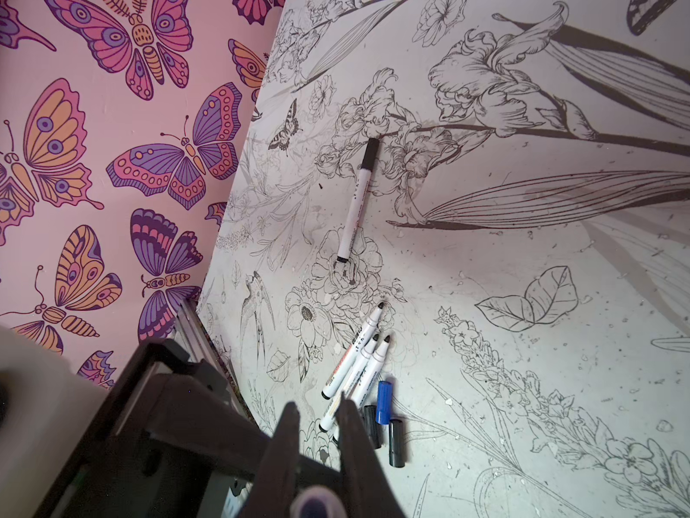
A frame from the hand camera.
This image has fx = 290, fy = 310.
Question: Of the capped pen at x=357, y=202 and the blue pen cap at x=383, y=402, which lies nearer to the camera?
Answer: The blue pen cap.

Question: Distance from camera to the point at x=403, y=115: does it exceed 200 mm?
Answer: Yes.

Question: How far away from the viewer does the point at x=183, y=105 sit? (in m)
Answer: About 0.530 m.

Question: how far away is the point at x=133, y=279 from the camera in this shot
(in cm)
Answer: About 58.7 cm.

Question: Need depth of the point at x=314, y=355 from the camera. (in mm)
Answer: About 368 mm.

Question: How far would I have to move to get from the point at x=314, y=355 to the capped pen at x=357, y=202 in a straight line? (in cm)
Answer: About 18.5 cm.

